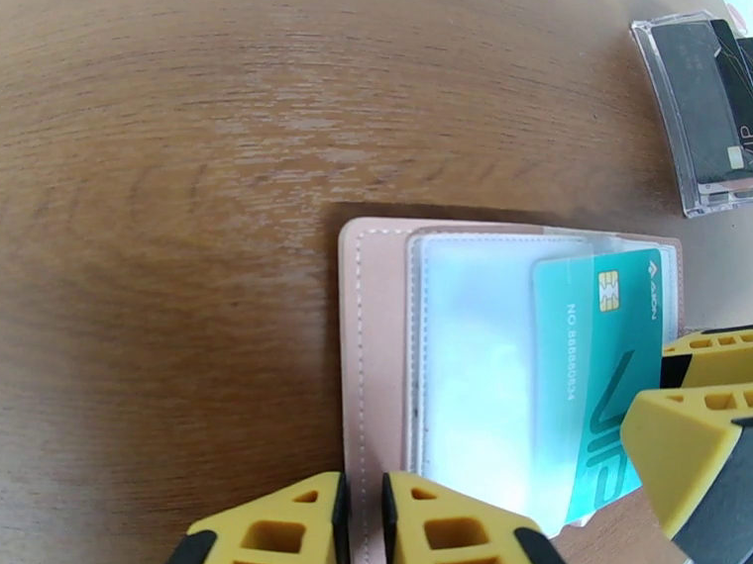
Sighting down the gripper, is the teal credit card at <599, 303> within 1 inch of that line? (yes/no)
Answer:
No.
Robot self-check: advance 0.6 inches in gripper direction; still short of the teal credit card at <599, 303>? (yes/no)
Answer:
Yes.
